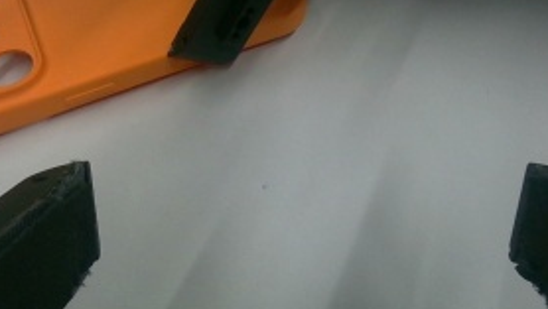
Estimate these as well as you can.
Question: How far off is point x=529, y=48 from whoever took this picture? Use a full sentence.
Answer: The distance between the lens and point x=529, y=48 is 0.200 m.

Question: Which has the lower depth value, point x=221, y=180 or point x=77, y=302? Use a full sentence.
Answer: Point x=221, y=180 and point x=77, y=302 differ in depth, and the closer of them is point x=77, y=302.

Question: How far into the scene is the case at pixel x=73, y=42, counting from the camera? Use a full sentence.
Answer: From the viewpoint of this photo, the case at pixel x=73, y=42 is 0.158 m away.

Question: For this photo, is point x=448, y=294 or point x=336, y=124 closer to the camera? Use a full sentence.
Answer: Between point x=448, y=294 and point x=336, y=124, the one that comes first in depth is point x=448, y=294.

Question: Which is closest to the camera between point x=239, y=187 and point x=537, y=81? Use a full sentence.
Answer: Depth-wise, of point x=239, y=187 and point x=537, y=81, the nearer is point x=239, y=187.

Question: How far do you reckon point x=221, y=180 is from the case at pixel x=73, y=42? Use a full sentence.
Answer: Going straight from point x=221, y=180 to the case at pixel x=73, y=42 covers 0.077 m.

